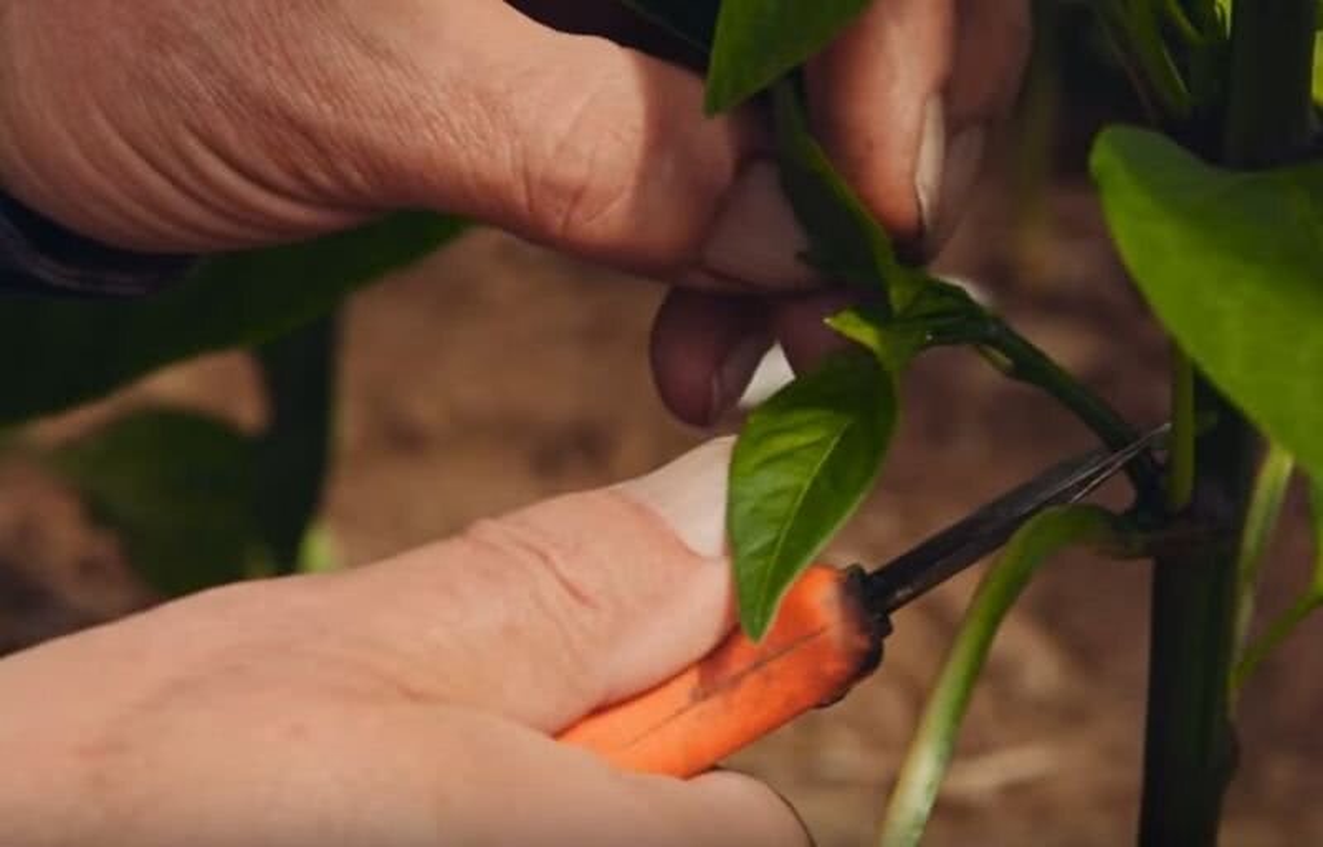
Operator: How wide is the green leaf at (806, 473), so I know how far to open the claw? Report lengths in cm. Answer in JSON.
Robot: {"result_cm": 2.1}
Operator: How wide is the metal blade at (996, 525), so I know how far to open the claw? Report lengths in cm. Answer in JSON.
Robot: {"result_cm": 0.7}
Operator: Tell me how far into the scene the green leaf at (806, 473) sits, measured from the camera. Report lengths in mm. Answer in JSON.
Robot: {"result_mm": 547}
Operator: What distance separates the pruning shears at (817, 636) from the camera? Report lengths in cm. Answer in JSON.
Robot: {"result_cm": 58.0}
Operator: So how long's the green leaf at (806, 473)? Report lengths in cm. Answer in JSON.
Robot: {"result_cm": 4.4}
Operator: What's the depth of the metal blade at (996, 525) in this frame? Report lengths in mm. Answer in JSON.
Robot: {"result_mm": 589}
